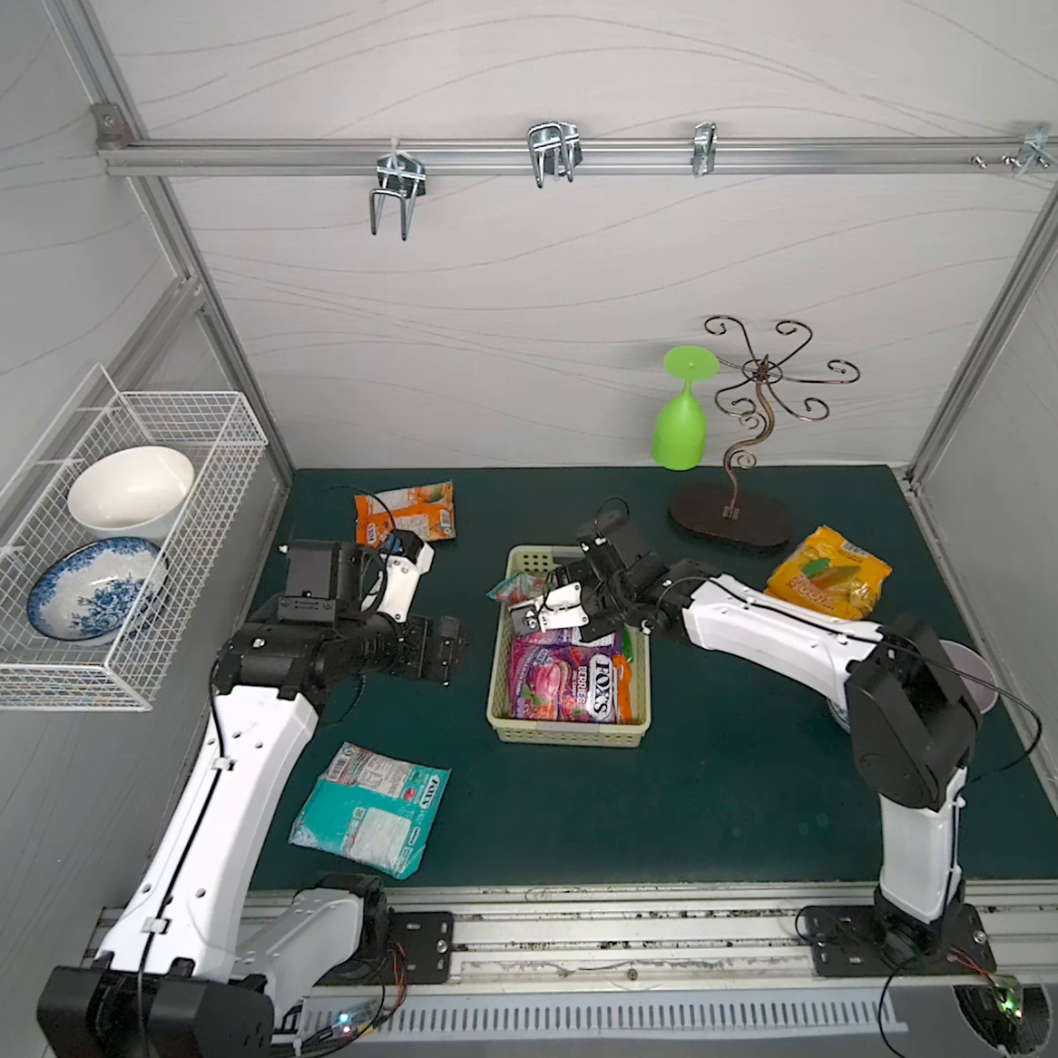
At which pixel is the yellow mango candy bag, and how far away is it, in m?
(827, 571), 1.049 m
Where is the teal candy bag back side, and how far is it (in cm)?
(376, 808), 83.0 cm
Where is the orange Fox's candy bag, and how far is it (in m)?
(426, 509), 1.163 m
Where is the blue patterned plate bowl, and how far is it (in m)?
(106, 582), 0.668 m
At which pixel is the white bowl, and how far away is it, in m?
(135, 491), 0.730 m
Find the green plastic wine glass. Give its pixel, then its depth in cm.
(678, 437), 97.9 cm
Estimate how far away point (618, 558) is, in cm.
70.3
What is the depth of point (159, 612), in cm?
61.5
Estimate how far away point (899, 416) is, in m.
1.197
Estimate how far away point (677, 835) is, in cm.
83.6
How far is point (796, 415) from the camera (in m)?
0.855
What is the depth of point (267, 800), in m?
0.463
